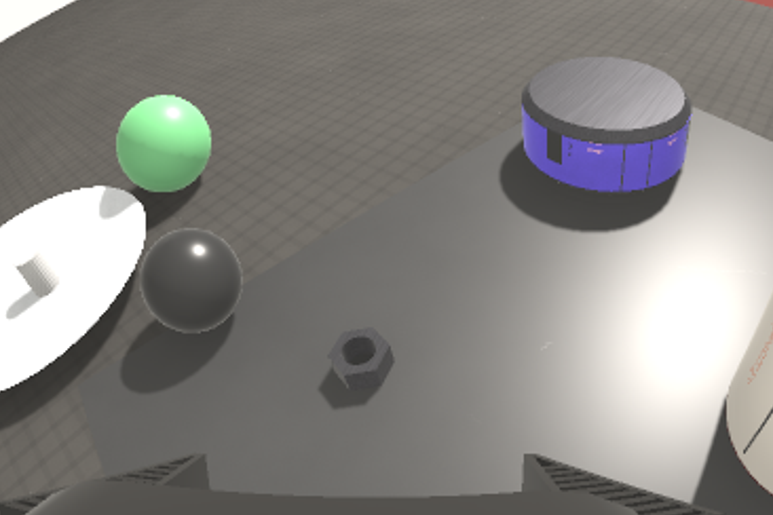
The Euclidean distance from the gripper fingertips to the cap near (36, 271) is 23 cm.
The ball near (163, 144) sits 23 cm from the gripper's fingertips.
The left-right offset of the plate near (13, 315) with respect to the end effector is 20 cm left.
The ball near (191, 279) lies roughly 12 cm from the fingertips.
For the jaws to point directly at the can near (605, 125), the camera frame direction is up.
